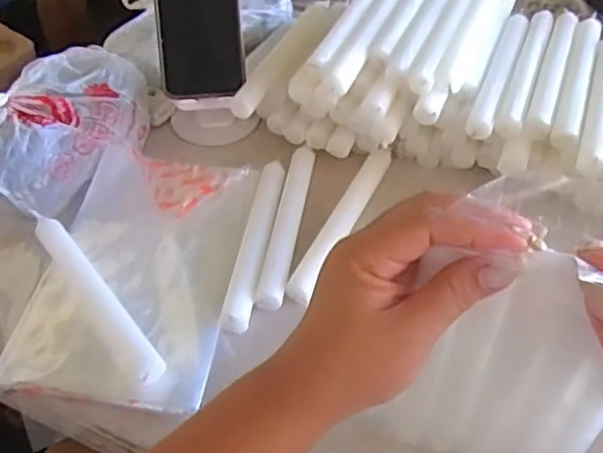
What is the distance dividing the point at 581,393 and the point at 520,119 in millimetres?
273

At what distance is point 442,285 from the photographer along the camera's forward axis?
0.879ft

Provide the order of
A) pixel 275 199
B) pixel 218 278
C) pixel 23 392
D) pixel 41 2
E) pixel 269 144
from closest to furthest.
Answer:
pixel 23 392 < pixel 218 278 < pixel 275 199 < pixel 269 144 < pixel 41 2

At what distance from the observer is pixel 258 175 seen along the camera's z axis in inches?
23.83

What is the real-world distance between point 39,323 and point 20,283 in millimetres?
52

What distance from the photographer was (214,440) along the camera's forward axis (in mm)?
295

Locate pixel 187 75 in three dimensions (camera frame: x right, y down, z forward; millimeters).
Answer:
(-129, -171, 709)

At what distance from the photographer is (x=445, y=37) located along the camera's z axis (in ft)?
1.94

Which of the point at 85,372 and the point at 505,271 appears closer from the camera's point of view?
the point at 505,271

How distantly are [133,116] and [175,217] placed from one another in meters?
0.14

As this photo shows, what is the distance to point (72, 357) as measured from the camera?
48.2 cm

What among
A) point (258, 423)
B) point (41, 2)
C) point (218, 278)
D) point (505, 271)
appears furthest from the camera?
point (41, 2)

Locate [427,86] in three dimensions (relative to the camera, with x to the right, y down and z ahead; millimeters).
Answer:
(111, -123, 549)

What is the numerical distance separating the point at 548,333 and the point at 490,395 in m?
0.07

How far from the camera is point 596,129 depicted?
1.670 feet

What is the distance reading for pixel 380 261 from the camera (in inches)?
10.81

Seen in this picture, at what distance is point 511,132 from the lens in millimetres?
525

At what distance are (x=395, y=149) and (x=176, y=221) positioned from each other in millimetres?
235

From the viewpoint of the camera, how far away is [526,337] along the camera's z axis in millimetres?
310

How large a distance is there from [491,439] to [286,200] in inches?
11.19

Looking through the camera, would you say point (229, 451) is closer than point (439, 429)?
Yes

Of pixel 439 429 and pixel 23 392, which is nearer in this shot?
pixel 439 429

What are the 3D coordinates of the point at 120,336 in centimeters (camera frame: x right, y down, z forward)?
(-13.8, 8.4, 47.7)
